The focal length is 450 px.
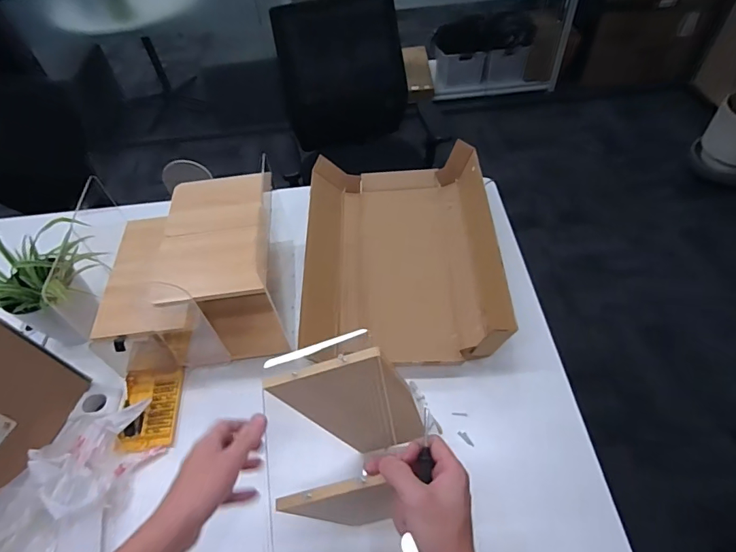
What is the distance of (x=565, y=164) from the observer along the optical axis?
2220mm

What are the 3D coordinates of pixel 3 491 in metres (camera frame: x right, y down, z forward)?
(-0.616, 0.364, 0.758)

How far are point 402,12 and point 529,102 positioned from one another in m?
0.836

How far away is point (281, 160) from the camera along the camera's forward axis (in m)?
1.522

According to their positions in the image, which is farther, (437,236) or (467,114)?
(467,114)

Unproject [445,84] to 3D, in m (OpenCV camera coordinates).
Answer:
(0.427, -1.050, 2.456)

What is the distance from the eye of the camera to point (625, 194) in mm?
1953

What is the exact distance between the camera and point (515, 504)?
74.9 cm

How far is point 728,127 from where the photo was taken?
1857 mm

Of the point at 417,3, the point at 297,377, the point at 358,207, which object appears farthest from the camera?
the point at 417,3

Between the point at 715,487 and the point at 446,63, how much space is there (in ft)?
7.149

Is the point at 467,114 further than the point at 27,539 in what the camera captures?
Yes

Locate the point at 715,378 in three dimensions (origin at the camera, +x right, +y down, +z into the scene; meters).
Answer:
(1.095, 0.324, 1.410)

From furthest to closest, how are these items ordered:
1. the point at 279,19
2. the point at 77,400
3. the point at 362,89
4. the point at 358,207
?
the point at 362,89 → the point at 279,19 → the point at 358,207 → the point at 77,400

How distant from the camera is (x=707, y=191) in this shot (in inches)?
72.33

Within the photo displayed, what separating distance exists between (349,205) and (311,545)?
2.540ft

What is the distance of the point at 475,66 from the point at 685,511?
2.151 meters

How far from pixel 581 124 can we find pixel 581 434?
6.735ft

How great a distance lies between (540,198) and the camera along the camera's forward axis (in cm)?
192.3

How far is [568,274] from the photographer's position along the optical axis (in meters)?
1.871

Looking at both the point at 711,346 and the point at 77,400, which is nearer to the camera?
the point at 77,400

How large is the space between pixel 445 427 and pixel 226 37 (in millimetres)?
2282

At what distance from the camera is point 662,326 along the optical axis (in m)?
1.626
